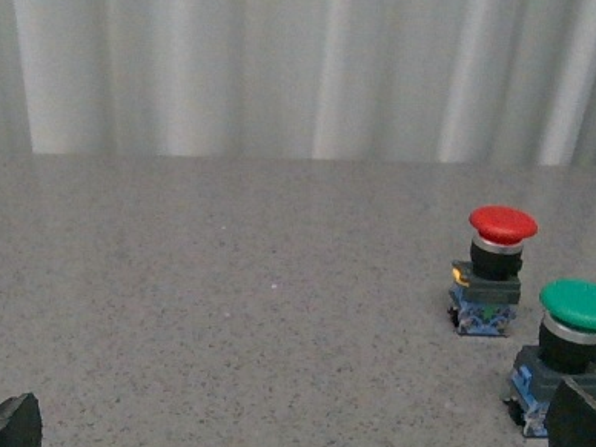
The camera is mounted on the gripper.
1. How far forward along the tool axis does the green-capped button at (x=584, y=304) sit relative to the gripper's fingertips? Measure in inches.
Approx. 6.2 in.
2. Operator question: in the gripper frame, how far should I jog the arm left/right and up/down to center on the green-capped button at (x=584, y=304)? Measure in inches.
In the end effector's frame, pointing the fingers straight at the green-capped button at (x=584, y=304) calls for a shift of 6.1 in to the right and 3.2 in down.
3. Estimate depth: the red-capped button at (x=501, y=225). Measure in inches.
Looks like 13.9 in.
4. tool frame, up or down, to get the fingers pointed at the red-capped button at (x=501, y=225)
For pointing at the red-capped button at (x=501, y=225), the required vertical shift in the tool frame is down.
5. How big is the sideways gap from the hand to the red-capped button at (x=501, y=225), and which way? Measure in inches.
About 5.9 in to the right.
